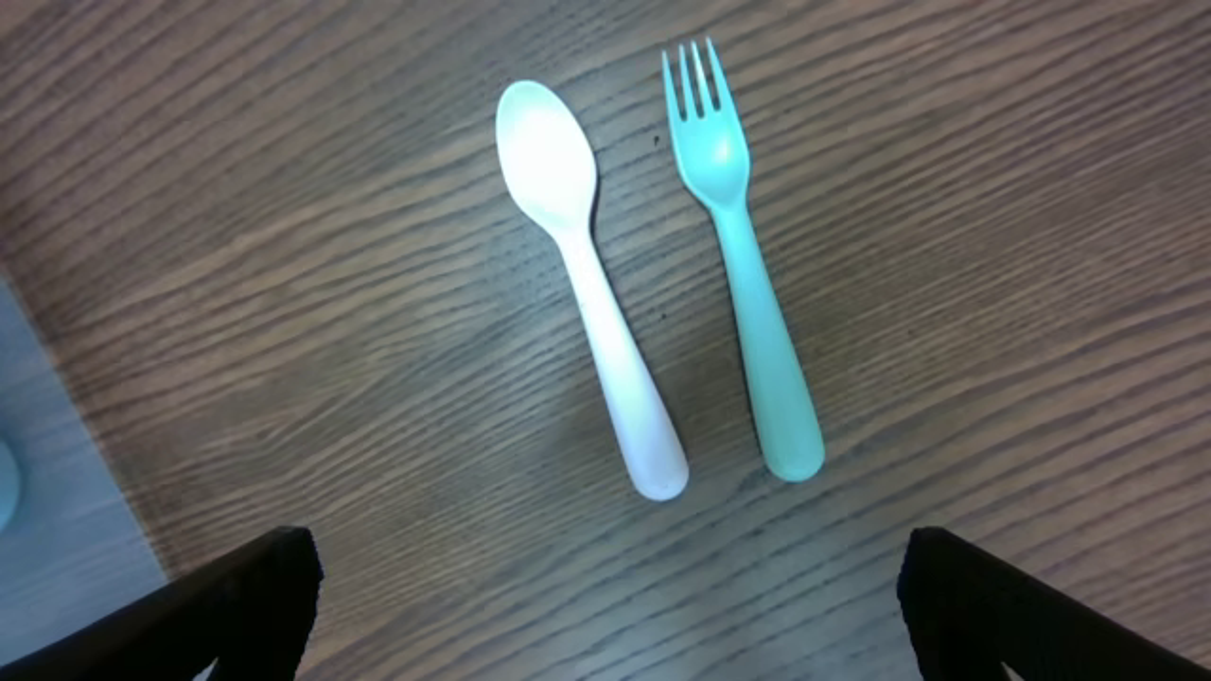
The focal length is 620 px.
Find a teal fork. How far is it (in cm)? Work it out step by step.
Position in the image: (708, 135)
Edge pixels: (679, 46), (807, 478)
Apparent span = sqrt((807 - 679)^2 + (478 - 46)^2) = 451 px
Physical span ≈ 16.3 cm
Distance = focal length * physical span / apparent span = 620 * 16.3 / 451 = 22.4 cm
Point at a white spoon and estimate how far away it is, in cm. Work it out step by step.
Position in the image: (549, 163)
Edge pixels: (523, 82), (649, 498)
Apparent span = sqrt((649 - 523)^2 + (498 - 82)^2) = 435 px
Physical span ≈ 15.8 cm
Distance = focal length * physical span / apparent span = 620 * 15.8 / 435 = 22.5 cm
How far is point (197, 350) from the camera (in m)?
0.245
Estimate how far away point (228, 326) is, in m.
0.243
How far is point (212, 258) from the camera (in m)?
0.241
